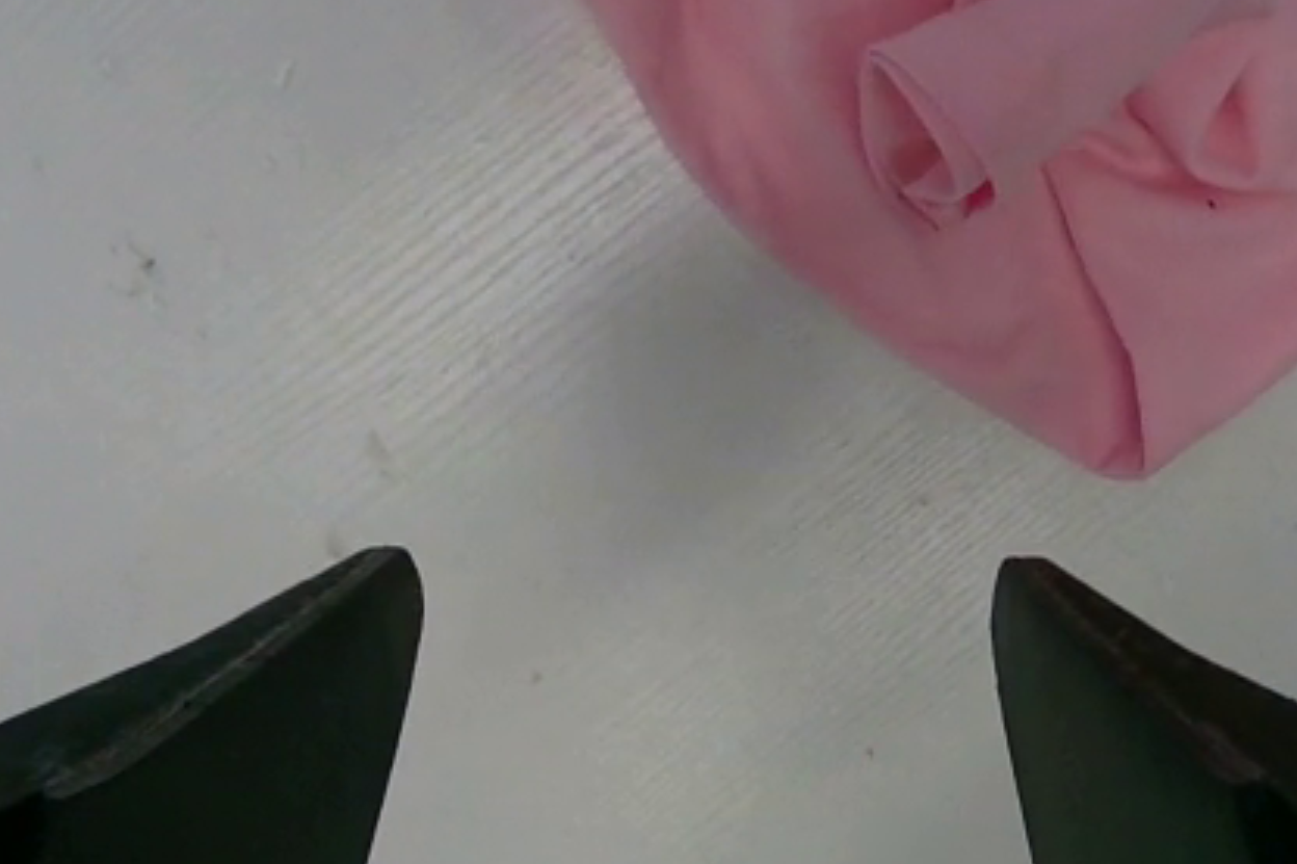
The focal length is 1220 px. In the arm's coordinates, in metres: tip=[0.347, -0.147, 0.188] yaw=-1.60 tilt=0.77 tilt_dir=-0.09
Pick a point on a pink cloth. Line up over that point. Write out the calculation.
Pink cloth: pixel (1105, 14)
Where the gripper would land: (689, 425)
Gap right in the image: about 0.080 m
Gap up in the image: about 0.089 m
Image right, in the arm's axes = (cos(yaw), sin(yaw)) = (cos(-1.60), sin(-1.60)) = (-0.029, -1.000)
Image up, in the arm's axes = (-sin(yaw), cos(yaw)) = (1.000, -0.029)
Move = gap right * image right + gap up * image up = 0.080 * (-0.029, -1.000) + 0.089 * (1.000, -0.029) = (0.087, -0.083) m
Goal = tip + move = (0.347, -0.147) + (0.087, -0.083) = (0.434, -0.230) m
Distance to move = sqrt(0.087^2 + (-0.083)^2) = 0.120 m
Lined up to begin with (within 0.02 m)? 0.120 >= 0.02, so no
